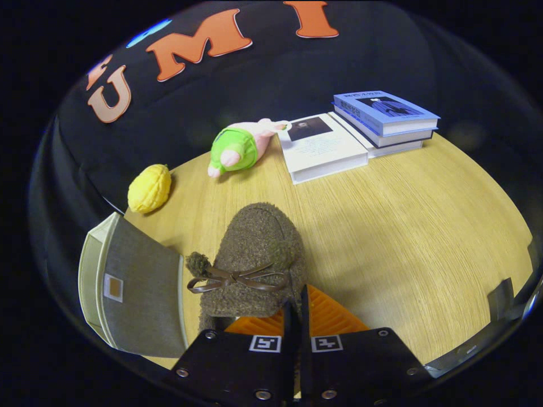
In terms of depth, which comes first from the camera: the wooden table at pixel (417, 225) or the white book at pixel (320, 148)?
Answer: The wooden table.
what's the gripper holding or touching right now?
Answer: looks like a brown fuzzy shoe
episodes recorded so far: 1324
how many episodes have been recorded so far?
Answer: 1324 episodes
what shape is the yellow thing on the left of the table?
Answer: It's a rounded oval, a bit like a lemon.
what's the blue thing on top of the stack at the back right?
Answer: a book
